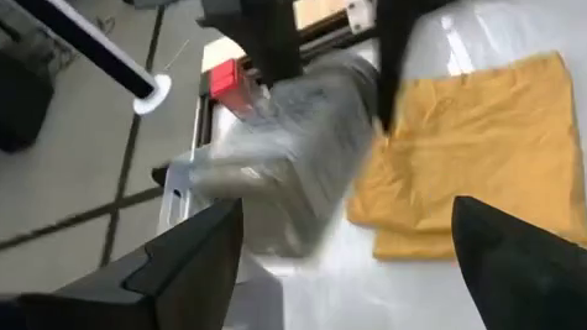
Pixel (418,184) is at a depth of 0.45 m.
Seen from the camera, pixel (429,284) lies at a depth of 0.41 m.
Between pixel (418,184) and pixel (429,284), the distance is 0.11 m.
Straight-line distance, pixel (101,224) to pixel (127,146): 0.48 m.
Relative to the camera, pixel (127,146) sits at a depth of 2.38 m.
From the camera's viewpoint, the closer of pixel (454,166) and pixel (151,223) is pixel (454,166).
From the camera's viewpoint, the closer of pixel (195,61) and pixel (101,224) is pixel (101,224).
